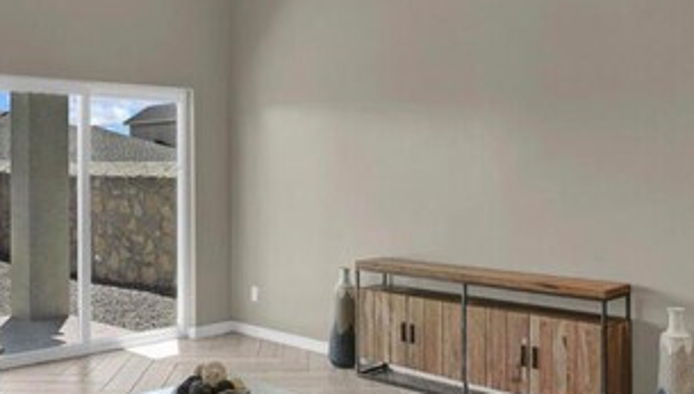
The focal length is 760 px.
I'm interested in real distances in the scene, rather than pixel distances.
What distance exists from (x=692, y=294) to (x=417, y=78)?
2092 mm

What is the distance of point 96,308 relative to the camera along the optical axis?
554cm

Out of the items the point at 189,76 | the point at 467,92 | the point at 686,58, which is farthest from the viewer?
the point at 189,76

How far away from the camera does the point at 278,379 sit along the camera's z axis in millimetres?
4935

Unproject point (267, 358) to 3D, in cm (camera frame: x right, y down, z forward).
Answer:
(-59, 117, 544)

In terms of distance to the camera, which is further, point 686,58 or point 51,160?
point 51,160

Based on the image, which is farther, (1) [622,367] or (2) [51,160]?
(2) [51,160]

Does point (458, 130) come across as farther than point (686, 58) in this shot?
Yes

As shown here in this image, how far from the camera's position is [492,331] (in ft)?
14.3

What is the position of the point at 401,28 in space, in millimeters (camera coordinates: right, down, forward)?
(351, -1127, 5152)

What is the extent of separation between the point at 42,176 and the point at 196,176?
127 cm

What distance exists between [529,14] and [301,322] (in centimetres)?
276

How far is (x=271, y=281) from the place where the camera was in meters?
6.01

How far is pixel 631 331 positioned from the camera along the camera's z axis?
165 inches

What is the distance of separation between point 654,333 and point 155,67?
12.7 ft

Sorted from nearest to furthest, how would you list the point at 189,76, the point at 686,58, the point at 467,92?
the point at 686,58 → the point at 467,92 → the point at 189,76

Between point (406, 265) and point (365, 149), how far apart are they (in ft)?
3.11

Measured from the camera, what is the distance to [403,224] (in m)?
5.17

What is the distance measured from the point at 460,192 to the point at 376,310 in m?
0.93

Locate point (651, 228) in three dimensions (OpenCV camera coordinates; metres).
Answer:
(1.57, 0.17, 4.15)

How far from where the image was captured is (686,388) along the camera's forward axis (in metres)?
3.79

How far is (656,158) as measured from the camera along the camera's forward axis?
4134 millimetres

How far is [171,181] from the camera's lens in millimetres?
6015
